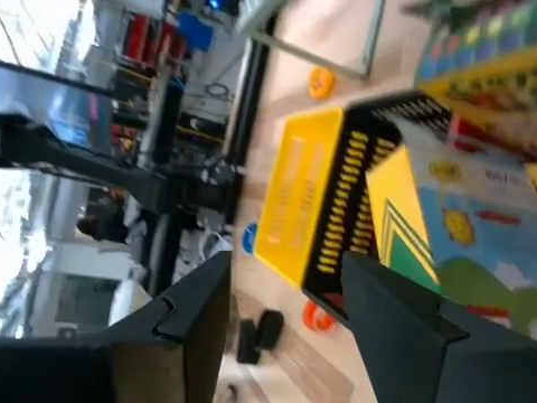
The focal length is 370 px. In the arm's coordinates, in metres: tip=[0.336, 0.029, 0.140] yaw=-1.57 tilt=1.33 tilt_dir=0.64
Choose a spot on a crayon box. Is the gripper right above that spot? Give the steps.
Crayon box: pixel (460, 263)
Spot straight below the gripper: (487, 297)
Error right in the image ~ 0.000 m
Error up in the image ~ 0.012 m
Image right, in the arm's axes = (cos(yaw), sin(yaw)) = (cos(-1.57), sin(-1.57)) = (0.001, -1.000)
Image up, in the arm's axes = (-sin(yaw), cos(yaw)) = (1.000, 0.001)
Move = error right * image right + error up * image up = 0.000 * (0.001, -1.000) + 0.012 * (1.000, 0.001) = (0.012, 0.000) m
Target = tip + move = (0.336, 0.029) + (0.012, 0.000) = (0.348, 0.029) m
Length of the move = sqrt(0.012**2 + 0.000**2) = 0.012 m
Lined up (within 0.02 m)? 0.012 < 0.02, so yes
